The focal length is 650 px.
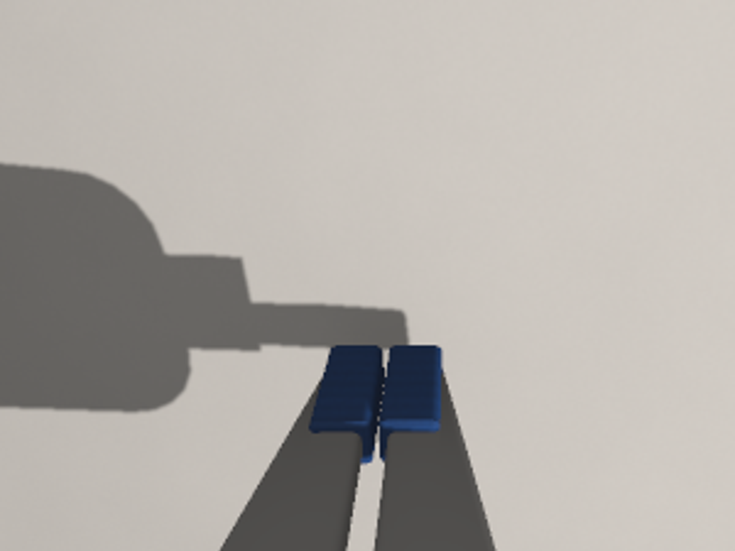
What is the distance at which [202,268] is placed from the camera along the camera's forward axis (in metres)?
0.104

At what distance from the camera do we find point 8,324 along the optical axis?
0.114 meters

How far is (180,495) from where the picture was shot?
0.405ft

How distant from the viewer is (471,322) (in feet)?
0.326

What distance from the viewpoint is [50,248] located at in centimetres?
10.7

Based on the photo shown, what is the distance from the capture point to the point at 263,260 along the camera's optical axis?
10.1 centimetres

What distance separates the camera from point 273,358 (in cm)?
10.8

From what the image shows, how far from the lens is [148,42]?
9.1 cm

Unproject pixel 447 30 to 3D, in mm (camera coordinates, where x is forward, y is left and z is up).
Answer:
(82, -10, 32)

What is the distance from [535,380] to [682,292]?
0.087 feet

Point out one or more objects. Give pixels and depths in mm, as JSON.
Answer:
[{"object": "tray", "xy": [488, 143], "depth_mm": 87}]

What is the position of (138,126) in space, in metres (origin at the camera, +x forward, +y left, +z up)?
(0.096, 0.032, 0.022)
